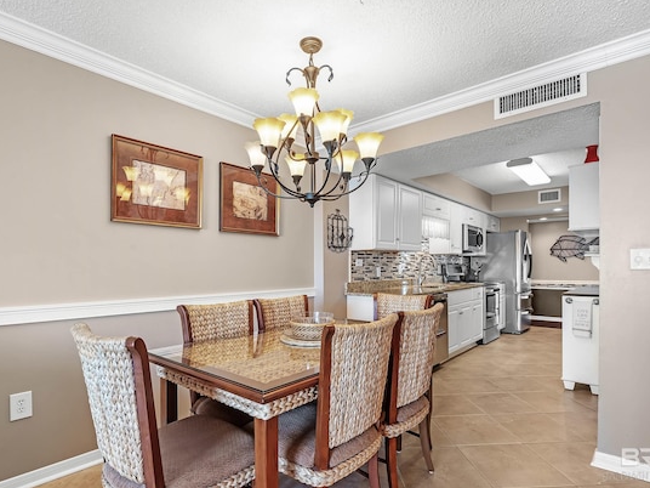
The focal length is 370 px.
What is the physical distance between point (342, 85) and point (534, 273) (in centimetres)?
687

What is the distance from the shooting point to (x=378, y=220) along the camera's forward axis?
4.00 metres

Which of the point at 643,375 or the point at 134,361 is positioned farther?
the point at 643,375

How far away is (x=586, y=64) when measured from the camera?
7.48 feet

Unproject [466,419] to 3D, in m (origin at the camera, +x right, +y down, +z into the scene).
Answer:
(1.06, 1.32, 2.82)

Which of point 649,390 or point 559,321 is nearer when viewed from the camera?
point 649,390

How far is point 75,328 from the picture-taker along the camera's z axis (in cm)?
126

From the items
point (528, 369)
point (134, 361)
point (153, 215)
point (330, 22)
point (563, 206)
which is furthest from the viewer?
point (563, 206)

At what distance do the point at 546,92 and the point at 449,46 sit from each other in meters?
0.77

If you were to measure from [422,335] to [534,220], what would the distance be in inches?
275

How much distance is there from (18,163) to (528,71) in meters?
3.09

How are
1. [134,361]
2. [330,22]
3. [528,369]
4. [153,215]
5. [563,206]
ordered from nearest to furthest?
1. [134,361]
2. [330,22]
3. [153,215]
4. [528,369]
5. [563,206]

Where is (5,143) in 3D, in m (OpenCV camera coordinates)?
(-1.68, -0.53, 1.89)

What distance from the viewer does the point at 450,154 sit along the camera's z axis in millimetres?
3294

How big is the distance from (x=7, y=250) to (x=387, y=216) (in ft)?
10.8

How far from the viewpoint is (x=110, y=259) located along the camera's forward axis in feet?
7.46

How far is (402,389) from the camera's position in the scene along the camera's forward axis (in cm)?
175

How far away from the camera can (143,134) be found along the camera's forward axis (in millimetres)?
2446

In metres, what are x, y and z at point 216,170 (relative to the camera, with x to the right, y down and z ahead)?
(-0.86, -0.58, 2.89)

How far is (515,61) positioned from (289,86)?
1.48 meters

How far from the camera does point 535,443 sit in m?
2.45

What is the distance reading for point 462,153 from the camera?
10.7ft

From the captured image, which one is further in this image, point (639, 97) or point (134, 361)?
point (639, 97)
